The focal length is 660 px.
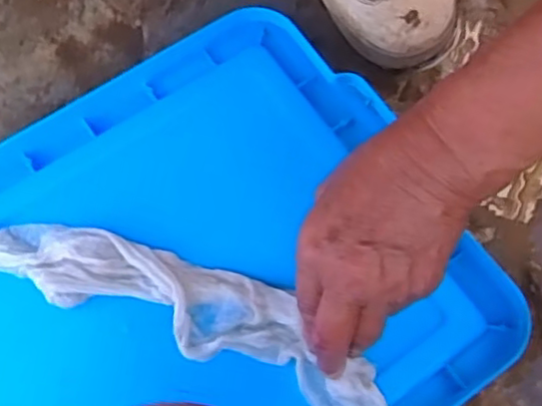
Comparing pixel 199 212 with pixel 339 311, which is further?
pixel 199 212

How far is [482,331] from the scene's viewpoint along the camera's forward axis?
391 millimetres

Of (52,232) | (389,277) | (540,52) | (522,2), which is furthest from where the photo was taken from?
(522,2)

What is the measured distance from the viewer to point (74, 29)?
1.642 feet

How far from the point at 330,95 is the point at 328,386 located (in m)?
0.20

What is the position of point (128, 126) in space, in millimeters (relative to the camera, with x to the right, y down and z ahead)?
(-97, -52, 454)

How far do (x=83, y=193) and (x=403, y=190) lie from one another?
22.9 cm

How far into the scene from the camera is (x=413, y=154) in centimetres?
30.8

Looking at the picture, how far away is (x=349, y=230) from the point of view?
1.032 feet

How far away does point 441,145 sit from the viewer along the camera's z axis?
0.30 meters

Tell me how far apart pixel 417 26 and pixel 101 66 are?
0.755 ft

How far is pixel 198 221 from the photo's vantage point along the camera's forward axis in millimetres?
437

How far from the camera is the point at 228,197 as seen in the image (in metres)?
0.45

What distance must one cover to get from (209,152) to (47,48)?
0.497 feet

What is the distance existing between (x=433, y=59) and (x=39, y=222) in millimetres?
295

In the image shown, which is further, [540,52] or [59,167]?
[59,167]

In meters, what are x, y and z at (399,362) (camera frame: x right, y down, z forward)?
(0.076, 0.094, 0.384)

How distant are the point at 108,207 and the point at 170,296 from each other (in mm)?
85

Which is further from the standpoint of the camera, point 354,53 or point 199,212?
point 354,53

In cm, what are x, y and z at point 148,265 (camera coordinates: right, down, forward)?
(-7.3, 3.8, 39.9)

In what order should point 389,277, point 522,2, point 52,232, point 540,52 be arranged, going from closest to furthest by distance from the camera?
point 540,52
point 389,277
point 52,232
point 522,2

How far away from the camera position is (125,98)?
0.46 metres

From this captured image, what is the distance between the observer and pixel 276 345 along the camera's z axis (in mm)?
391
